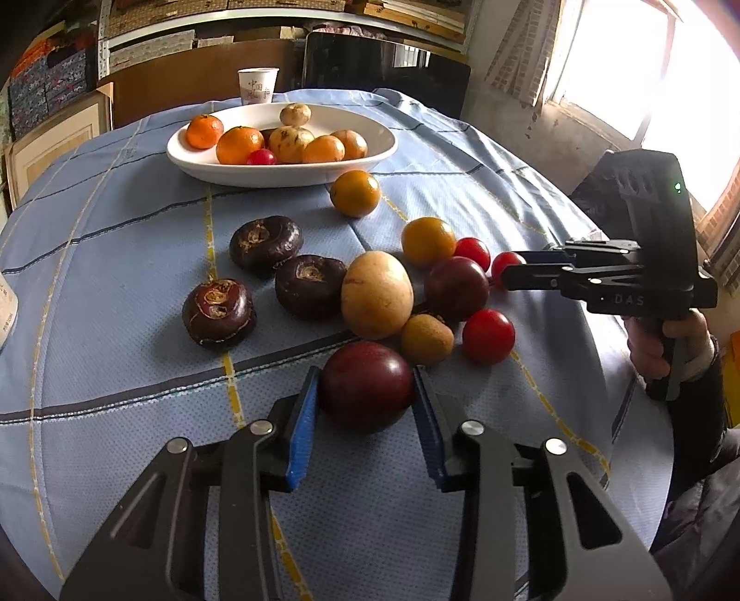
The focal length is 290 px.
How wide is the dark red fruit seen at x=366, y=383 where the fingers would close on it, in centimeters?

Roughly 4 centimeters.

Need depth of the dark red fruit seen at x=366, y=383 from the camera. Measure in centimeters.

Roughly 10 centimeters.

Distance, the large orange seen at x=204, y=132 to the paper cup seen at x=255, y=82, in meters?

Roughly 0.21 meters.

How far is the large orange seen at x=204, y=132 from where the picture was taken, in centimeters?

Roughly 23 centimeters.

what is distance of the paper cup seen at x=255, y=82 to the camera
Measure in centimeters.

Roughly 34 centimeters.

